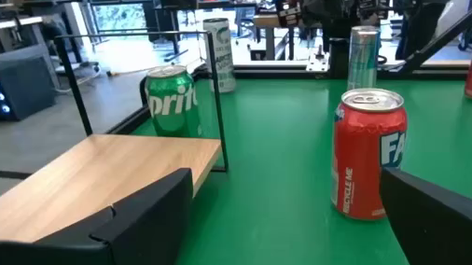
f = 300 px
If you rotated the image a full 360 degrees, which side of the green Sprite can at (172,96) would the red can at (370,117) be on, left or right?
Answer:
right
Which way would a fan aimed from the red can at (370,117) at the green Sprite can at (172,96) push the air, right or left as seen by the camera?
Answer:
left
